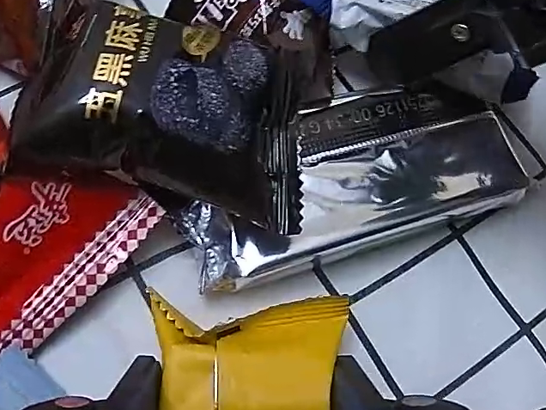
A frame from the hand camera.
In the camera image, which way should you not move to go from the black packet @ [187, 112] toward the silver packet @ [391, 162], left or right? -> left
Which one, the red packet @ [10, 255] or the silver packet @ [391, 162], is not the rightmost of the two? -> the red packet
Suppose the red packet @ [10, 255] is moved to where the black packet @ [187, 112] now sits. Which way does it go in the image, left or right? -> right
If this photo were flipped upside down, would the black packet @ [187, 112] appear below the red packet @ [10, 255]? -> yes
